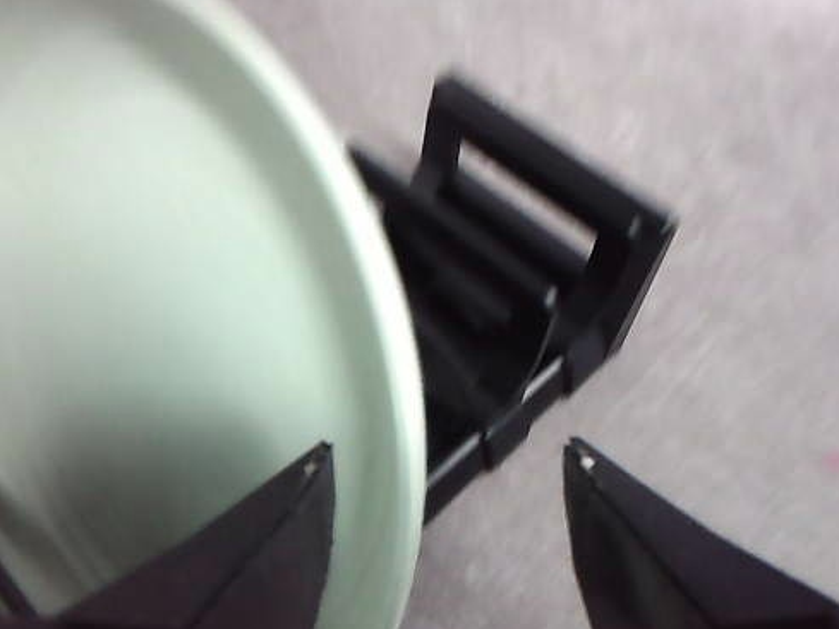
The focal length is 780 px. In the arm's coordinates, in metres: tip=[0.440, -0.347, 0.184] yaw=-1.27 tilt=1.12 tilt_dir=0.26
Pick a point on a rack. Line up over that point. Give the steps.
Rack: at (541, 240)
Going straight down, the gripper lands at: (437, 555)
Offset right in the image ≈ 0.045 m
Offset up in the image ≈ 0.170 m
Image right, in the arm's axes = (cos(yaw), sin(yaw)) = (cos(-1.27), sin(-1.27)) = (0.296, -0.955)
Image up, in the arm's axes = (-sin(yaw), cos(yaw)) = (0.955, 0.296)
Move = offset right · image right + offset up · image up = 0.045 · (0.296, -0.955) + 0.170 · (0.955, 0.296) = (0.176, 0.007) m
New position = tip + move = (0.440, -0.347) + (0.176, 0.007) = (0.616, -0.340) m
Distance to move = √(0.176² + 0.007²) = 0.176 m
Lined up already (within 0.02 m)? 0.176 ≥ 0.02, so no
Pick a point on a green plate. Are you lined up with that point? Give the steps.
Green plate: at (114, 240)
Going straight down, the gripper lands at: (437, 555)
Offset right in the image ≈ -0.086 m
Offset up in the image ≈ 0.082 m
Image right, in the arm's axes = (cos(yaw), sin(yaw)) = (cos(-1.27), sin(-1.27)) = (0.296, -0.955)
Image up, in the arm's axes = (-sin(yaw), cos(yaw)) = (0.955, 0.296)
Move = offset right · image right + offset up · image up = -0.086 · (0.296, -0.955) + 0.082 · (0.955, 0.296) = (0.053, 0.106) m
New position = tip + move = (0.440, -0.347) + (0.053, 0.106) = (0.493, -0.241) m
Distance to move = √(0.053² + 0.106²) = 0.119 m
Lined up (within 0.02 m)? 0.119 ≥ 0.02, so no
